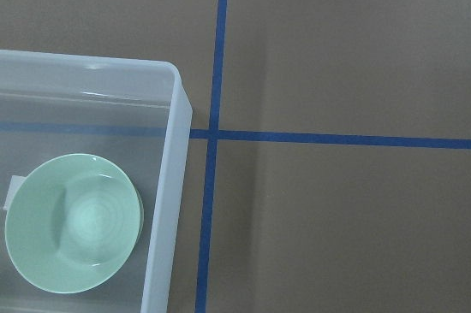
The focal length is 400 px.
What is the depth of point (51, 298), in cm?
37.8
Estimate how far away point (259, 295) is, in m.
0.376
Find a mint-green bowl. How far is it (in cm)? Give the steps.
Pixel: (74, 216)
Edges: (21, 187), (125, 260)
Span in pixels = sqrt((125 - 21)^2 + (260 - 187)^2) = 127 px
Physical span ≈ 11.5 cm
Depth = focal length * physical span / span in pixels = 400 * 11.5 / 127 = 36.2 cm
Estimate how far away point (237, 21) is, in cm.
43.9
